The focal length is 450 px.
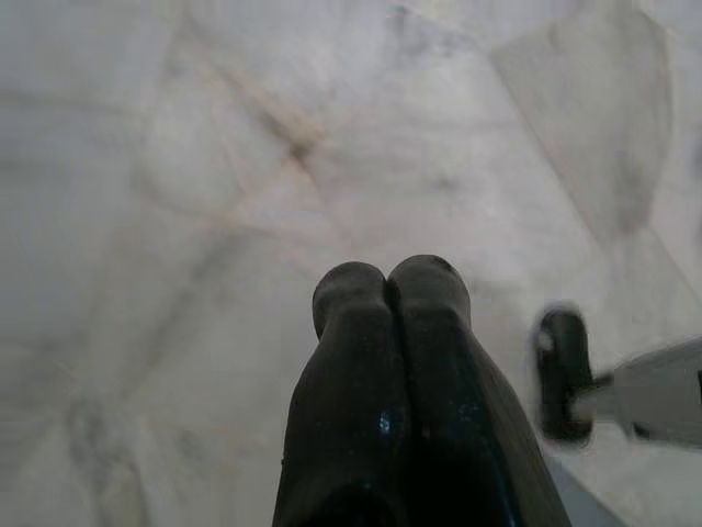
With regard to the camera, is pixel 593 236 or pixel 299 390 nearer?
pixel 299 390

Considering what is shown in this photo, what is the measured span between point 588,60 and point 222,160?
1.812 feet

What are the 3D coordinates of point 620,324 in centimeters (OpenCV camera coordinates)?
(38.6, 8.8, 64.3)

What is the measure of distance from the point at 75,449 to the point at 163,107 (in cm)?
48.4

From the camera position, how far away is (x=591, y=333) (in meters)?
0.640

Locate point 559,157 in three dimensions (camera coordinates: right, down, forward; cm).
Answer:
(29.9, -15.4, 64.6)

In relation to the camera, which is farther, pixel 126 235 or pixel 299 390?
pixel 126 235

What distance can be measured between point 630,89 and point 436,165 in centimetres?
31.7

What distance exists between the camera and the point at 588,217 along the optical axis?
0.646m

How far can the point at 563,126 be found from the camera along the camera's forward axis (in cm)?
64.8

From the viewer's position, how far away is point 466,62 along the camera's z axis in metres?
0.641

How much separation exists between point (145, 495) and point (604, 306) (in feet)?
2.287

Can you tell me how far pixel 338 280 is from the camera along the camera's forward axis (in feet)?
0.306

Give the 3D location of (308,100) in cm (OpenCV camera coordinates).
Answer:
(-6.3, -22.8, 62.4)

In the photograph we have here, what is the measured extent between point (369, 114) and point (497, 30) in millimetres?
229

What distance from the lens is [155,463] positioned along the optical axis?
608mm

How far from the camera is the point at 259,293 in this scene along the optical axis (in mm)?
614

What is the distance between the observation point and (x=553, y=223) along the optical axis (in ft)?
2.107

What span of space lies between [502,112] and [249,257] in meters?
0.416

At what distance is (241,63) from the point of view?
0.621m
